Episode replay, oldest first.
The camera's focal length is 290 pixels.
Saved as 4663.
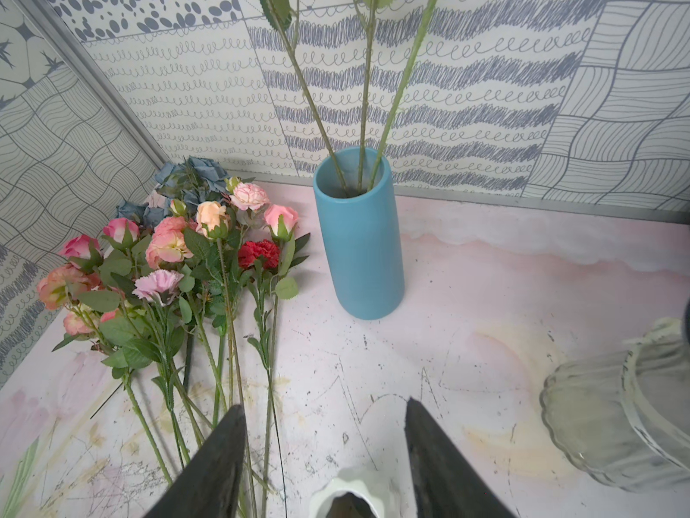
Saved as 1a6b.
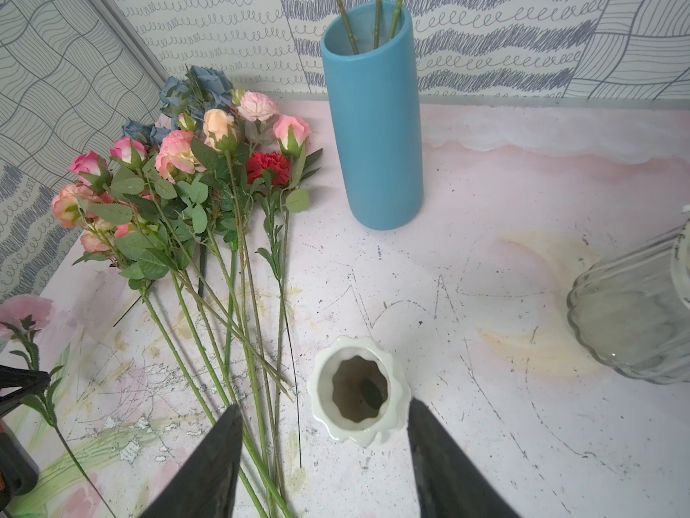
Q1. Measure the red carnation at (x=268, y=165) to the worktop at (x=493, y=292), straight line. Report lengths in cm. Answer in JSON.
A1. {"answer_cm": 32.9}

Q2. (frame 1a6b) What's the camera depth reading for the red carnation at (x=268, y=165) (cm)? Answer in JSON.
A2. {"answer_cm": 41.2}

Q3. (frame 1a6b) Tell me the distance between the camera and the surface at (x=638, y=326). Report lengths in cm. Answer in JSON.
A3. {"answer_cm": 23.4}

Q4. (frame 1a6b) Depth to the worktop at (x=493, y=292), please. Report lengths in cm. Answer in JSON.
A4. {"answer_cm": 33.8}

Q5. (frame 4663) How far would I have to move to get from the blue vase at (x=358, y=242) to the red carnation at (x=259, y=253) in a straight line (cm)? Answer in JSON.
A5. {"answer_cm": 21.4}

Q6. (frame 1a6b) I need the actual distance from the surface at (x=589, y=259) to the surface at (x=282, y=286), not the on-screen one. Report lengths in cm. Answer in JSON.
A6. {"answer_cm": 35.2}

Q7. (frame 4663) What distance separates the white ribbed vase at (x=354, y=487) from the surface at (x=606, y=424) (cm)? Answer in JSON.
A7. {"answer_cm": 21.1}

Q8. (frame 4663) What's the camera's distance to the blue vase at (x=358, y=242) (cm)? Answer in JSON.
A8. {"answer_cm": 27.9}

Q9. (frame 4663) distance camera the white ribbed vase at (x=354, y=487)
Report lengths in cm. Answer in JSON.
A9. {"answer_cm": 17.5}

